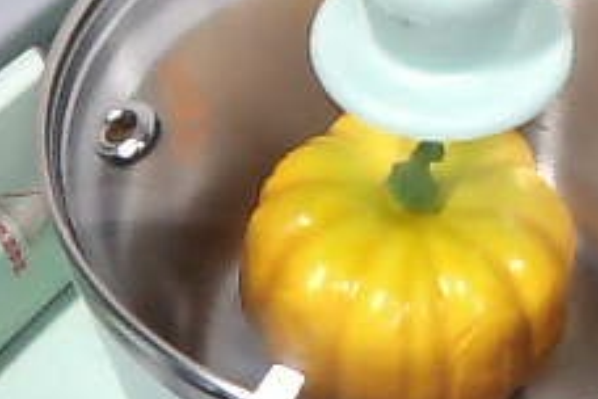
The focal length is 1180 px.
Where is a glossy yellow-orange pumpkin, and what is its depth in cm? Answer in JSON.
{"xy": [405, 271], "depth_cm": 26.4}
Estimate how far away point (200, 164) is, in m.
0.278
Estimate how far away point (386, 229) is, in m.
0.270
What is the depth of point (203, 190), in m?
0.279
